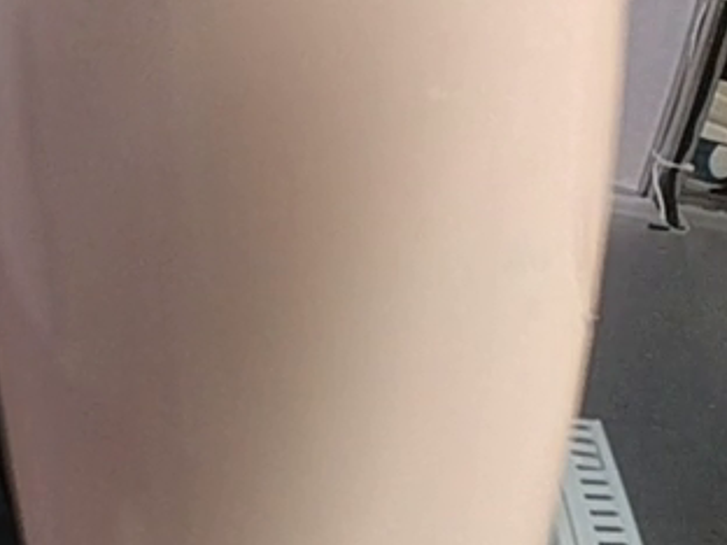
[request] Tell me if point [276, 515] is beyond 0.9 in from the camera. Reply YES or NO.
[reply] YES
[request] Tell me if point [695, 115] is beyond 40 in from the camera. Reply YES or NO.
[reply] NO
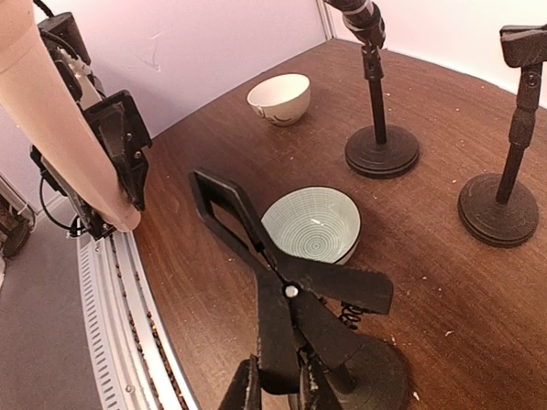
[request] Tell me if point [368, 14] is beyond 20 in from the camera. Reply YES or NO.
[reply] NO
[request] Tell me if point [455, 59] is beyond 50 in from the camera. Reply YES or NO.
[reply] NO
